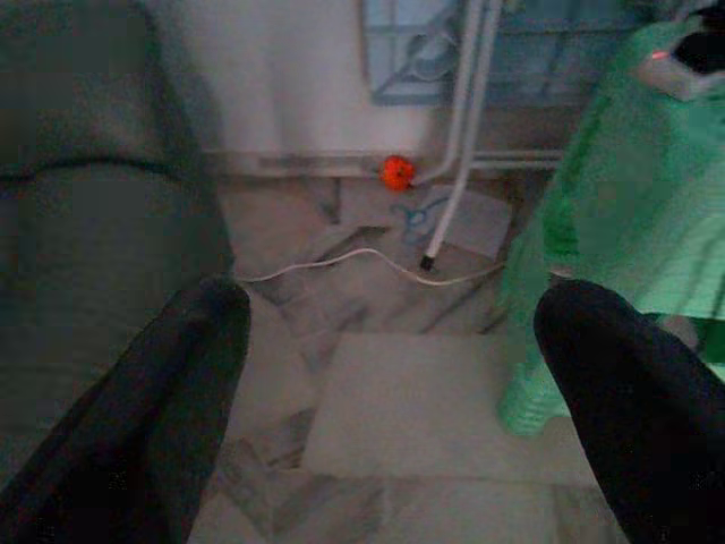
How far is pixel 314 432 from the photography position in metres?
0.867

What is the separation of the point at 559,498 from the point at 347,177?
0.883 m

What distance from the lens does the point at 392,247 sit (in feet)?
3.625

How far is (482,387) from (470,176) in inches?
23.18

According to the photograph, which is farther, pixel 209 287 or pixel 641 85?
pixel 641 85

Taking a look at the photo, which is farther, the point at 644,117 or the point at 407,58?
the point at 407,58

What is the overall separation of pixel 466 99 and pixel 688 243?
0.544 m

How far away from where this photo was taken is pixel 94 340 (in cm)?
52.4

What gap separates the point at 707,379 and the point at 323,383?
88.9 cm

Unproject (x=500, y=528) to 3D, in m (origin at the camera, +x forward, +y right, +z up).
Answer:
(0.766, 0.222, -0.428)

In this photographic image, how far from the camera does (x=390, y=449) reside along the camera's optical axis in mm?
845

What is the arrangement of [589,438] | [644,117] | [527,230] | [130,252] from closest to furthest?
[589,438], [644,117], [130,252], [527,230]

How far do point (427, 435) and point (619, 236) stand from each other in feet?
1.695

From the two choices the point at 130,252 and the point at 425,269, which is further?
the point at 425,269

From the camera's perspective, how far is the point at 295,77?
1.051 meters

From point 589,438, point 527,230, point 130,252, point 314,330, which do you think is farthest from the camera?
point 314,330

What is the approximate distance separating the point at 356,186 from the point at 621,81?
764 mm

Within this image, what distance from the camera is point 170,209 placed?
2.123 ft

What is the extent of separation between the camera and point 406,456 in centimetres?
83.7

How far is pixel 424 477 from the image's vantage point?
81.7 cm

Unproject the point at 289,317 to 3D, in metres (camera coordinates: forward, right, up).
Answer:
(1.005, -0.168, -0.100)

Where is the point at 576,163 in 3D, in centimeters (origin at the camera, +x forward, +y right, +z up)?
(67.1, 30.5, 15.8)

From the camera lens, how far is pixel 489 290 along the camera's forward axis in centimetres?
101.9
